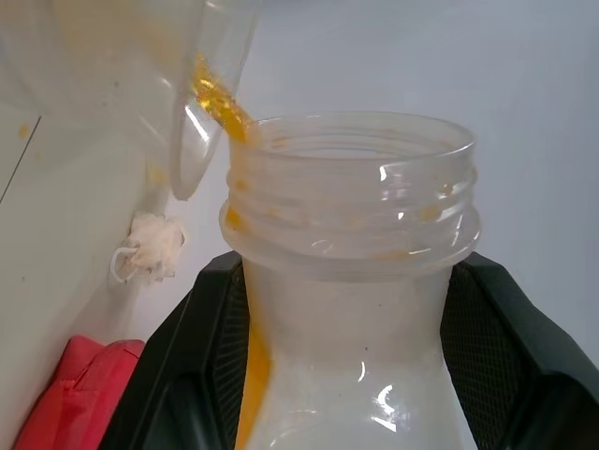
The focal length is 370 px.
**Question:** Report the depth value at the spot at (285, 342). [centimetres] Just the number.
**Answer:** 8.6

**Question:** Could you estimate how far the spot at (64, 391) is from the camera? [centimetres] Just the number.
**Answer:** 38.1

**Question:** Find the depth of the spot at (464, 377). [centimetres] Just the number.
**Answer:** 7.5

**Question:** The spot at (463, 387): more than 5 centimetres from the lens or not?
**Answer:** yep

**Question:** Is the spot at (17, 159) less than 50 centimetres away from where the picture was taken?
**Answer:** yep

